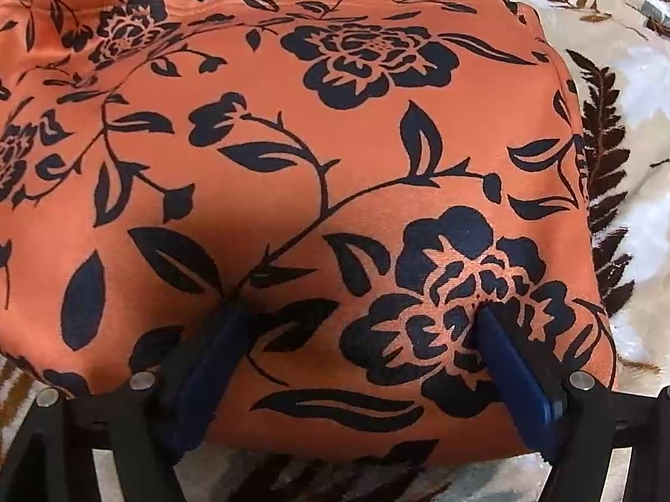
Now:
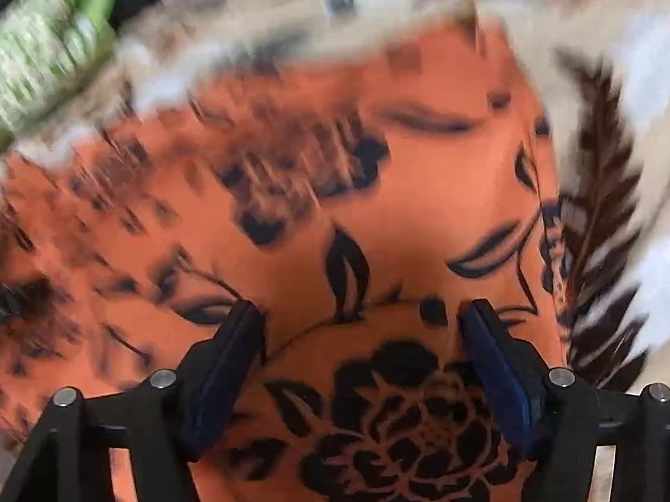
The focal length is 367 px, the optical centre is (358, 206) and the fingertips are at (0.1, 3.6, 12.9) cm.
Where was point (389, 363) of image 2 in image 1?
[455, 227]
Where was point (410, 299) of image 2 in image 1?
[475, 173]
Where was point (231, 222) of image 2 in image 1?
[301, 84]
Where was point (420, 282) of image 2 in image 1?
[483, 162]
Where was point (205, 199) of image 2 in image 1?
[270, 62]
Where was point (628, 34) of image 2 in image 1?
[630, 58]
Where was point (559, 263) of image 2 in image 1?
[585, 181]
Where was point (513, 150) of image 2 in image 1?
[551, 91]
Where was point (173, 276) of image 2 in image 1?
[226, 121]
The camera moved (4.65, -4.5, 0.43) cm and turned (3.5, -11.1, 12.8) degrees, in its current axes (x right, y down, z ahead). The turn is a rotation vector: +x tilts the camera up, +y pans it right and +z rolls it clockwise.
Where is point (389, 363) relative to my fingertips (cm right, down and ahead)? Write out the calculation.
Same point in image 1: (455, 227)
Lens distortion: small
Without the rotation = (455, 227) rotated by (-3.5, 11.1, -12.8) degrees = (541, 220)
Disparity in x = 541 - 389 = 152 px
Pixels from centre = 541 - 358 = 183 px
Depth = (focal length · move right - pixels from centre · move ahead) / disparity = (367 · 4.65 - 183 · 0.43) / 152 = (1706.55 - 78.69) / 152 = 1627.86 / 152 = 10.7 cm
Right of the camera ≈ 1.0 cm
Down from the camera ≈ 4.9 cm
Offset = (right, down, depth) - fingertips = (1.0, 4.9, 10.7) - (0.1, 3.6, 12.9) = (0.9, 1.3, -2.2) cm
Between the fingers? yes
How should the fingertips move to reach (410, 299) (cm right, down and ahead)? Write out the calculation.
Same point in image 1: (475, 173)
Lens distortion: small
Without the rotation = (475, 173) rotated by (-3.5, 11.1, -12.8) degrees = (549, 158)
Disparity in y = 158 - 299 = -141 px
Pixels from centre = 158 - 206 = -48 px
Depth = (focal length · move down - pixels from centre · move ahead) / disparity = (367 · (-4.5) - (-48) · 0.43) / (-141) = (-1651.5 - (-20.64)) / (-141) = -1630.86 / (-141) = 11.6 cm
Right of the camera = (x - centre x) · depth / focal length = (410 - 358) · 11.6 / 367 = 1.6 cm
Down from the camera = (y - centre y) · depth / focal length = (299 - 206) · 11.6 / 367 = 2.9 cm
Offset = (right, down, depth) - fingertips = (1.6, 2.9, 11.6) - (0.1, 3.6, 12.9) = (1.5, -0.7, -1.3) cm
Between the fingers? yes
